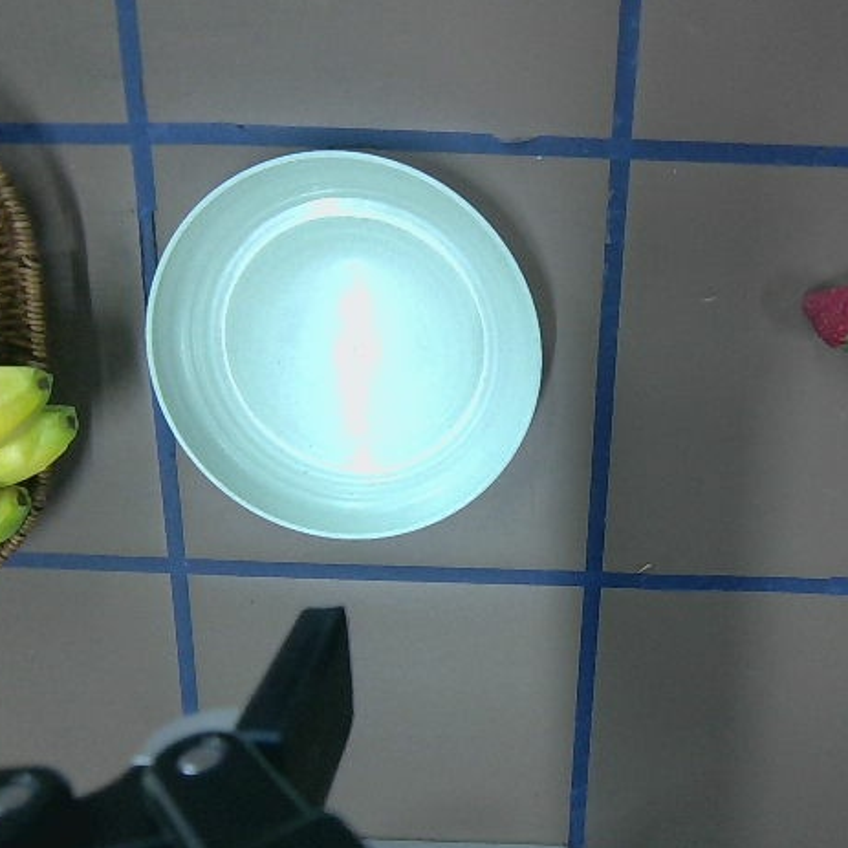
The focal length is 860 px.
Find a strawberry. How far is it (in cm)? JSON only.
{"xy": [845, 314], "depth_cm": 42.2}
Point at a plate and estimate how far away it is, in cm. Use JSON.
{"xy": [343, 337], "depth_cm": 44.5}
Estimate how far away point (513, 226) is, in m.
0.44
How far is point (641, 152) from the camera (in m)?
0.43
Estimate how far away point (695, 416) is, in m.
0.47
